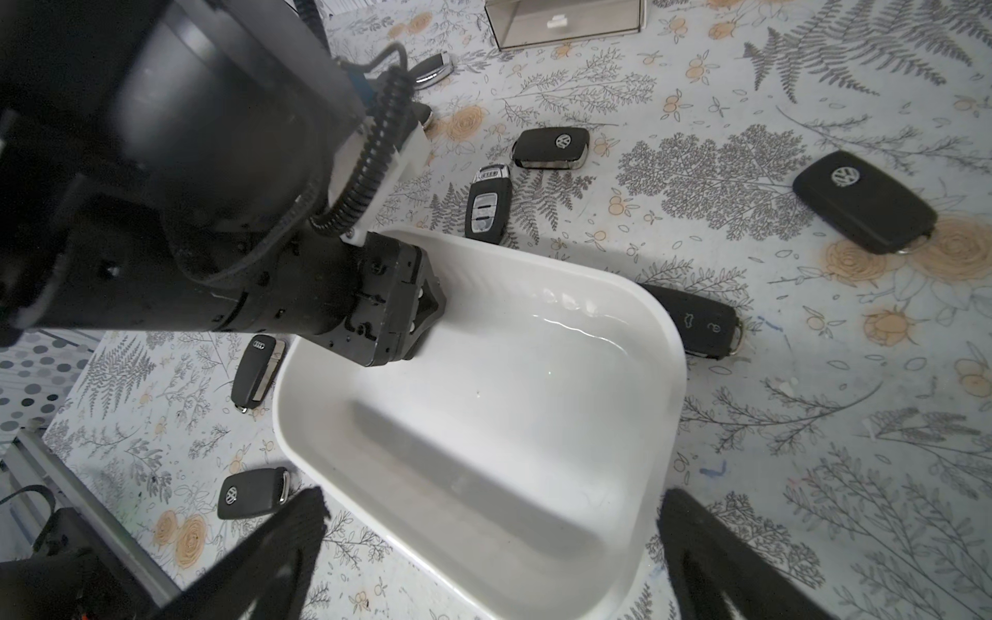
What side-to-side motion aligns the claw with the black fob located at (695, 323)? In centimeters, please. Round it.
Right 12 cm
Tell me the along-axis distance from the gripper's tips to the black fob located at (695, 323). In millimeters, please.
122 mm
